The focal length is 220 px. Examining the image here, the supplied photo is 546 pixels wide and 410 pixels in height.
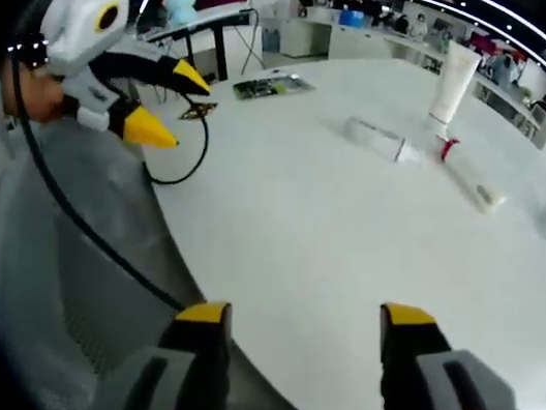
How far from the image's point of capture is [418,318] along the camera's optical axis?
67mm

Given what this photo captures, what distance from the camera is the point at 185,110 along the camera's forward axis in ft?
1.234

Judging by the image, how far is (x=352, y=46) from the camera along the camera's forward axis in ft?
6.926

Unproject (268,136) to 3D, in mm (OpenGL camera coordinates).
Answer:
(-8, 96, -294)

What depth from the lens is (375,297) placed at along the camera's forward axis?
0.152 m

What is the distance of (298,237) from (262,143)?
14.9 cm

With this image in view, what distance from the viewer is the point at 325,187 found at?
22.9 centimetres

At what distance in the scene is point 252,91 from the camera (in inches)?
15.73

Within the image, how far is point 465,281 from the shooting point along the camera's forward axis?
14.4cm

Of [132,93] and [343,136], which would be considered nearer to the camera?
[343,136]

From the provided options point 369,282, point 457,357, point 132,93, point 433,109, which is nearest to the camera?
point 457,357

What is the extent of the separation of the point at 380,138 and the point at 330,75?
1.104 feet

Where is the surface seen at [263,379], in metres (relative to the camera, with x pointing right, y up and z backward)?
(-0.013, -0.128, -0.122)

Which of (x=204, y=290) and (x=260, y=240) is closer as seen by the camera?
(x=204, y=290)

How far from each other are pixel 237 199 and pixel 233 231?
3.9 centimetres

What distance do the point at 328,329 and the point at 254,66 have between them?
220.5 cm

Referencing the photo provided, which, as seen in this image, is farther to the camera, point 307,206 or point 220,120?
point 220,120

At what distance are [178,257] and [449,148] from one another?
1.253 feet

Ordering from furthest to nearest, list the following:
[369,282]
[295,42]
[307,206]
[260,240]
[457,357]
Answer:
[295,42]
[307,206]
[260,240]
[369,282]
[457,357]

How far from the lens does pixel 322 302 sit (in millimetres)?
155

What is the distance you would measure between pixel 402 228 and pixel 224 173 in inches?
8.13

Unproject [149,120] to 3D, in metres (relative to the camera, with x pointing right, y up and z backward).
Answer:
(-0.100, 0.066, -0.142)

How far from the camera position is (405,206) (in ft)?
0.681
